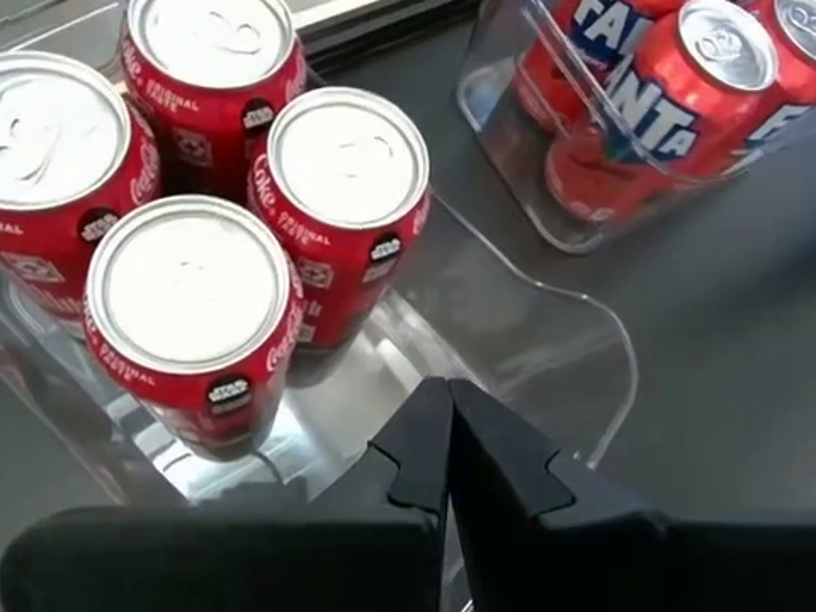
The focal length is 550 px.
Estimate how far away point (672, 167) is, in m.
0.298
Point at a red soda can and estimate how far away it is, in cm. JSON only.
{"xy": [685, 87], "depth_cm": 25.8}
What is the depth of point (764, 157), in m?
0.425
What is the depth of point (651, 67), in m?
0.264
